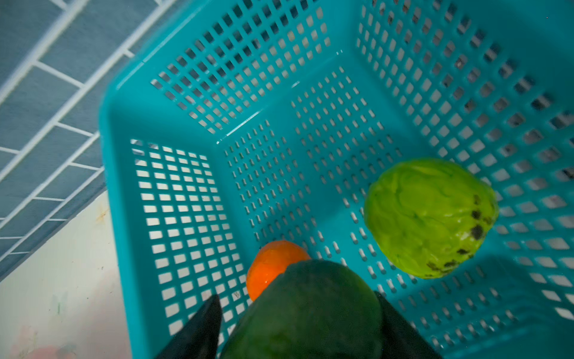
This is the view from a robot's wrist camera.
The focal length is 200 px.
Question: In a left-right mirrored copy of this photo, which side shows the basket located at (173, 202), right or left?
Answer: Right.

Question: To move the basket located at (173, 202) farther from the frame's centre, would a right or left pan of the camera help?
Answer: Right.

